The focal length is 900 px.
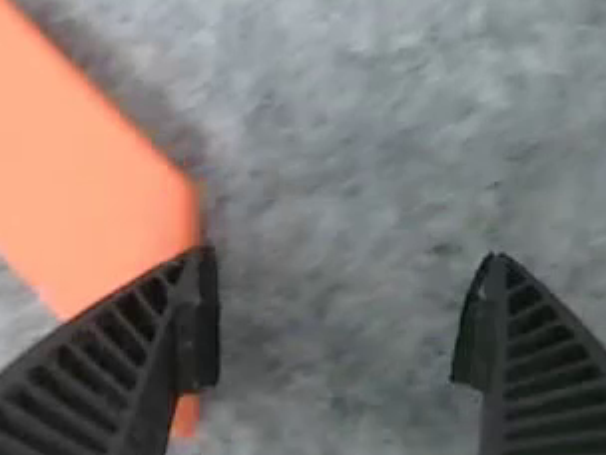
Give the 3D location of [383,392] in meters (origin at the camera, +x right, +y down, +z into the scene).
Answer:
(0.011, 0.023, 0.131)

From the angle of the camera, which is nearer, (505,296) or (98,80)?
(505,296)

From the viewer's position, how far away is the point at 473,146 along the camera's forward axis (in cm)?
13.2

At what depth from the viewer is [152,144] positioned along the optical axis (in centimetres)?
12.5

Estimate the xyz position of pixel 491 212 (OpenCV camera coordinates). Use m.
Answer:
(0.027, -0.002, 0.131)

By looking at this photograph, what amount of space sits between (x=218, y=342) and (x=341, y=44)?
0.155 ft

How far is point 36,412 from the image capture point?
98mm

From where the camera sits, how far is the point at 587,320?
13.0 centimetres

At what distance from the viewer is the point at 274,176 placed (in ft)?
0.439

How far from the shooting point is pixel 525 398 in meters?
0.101

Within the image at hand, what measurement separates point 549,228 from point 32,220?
0.244 ft

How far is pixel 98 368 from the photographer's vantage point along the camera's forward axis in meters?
0.104

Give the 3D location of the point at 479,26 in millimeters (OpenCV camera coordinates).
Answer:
(26, -30, 132)

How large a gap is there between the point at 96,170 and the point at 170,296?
0.022m

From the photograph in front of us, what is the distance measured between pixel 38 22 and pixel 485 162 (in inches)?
2.84

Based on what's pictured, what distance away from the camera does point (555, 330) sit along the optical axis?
0.110 meters

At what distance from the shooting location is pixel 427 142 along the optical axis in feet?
0.434

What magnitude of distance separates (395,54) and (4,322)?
0.233 feet

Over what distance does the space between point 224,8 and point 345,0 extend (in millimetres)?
19
